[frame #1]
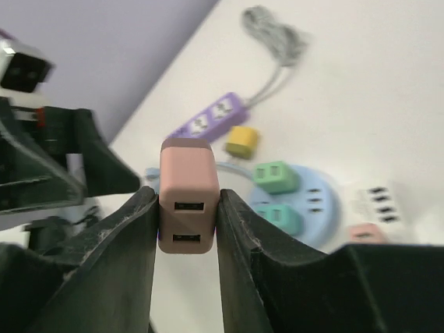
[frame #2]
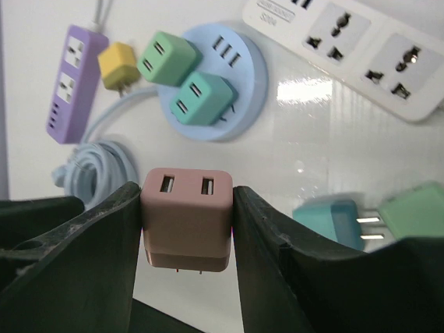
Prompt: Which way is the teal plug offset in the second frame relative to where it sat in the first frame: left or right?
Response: left

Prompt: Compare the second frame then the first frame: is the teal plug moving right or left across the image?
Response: right

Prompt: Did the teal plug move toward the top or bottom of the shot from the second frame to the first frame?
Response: bottom

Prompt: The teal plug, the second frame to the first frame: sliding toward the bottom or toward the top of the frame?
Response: toward the bottom

